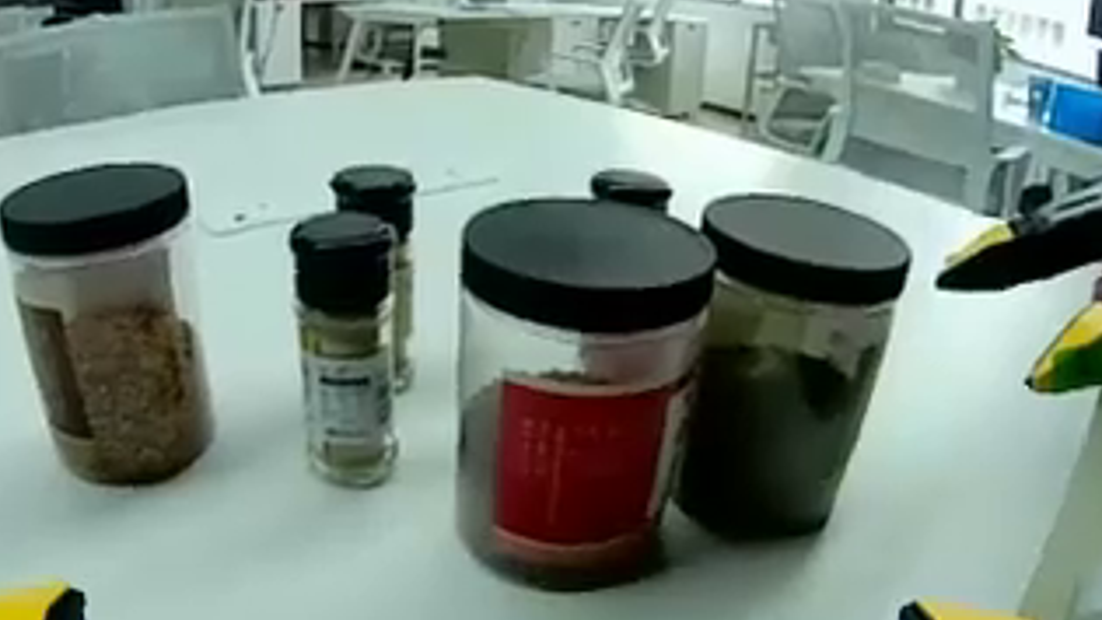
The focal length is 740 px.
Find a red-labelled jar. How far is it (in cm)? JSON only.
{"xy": [578, 288], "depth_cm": 20.3}
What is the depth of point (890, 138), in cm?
173.4
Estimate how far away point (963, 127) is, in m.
1.54
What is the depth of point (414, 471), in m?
0.31
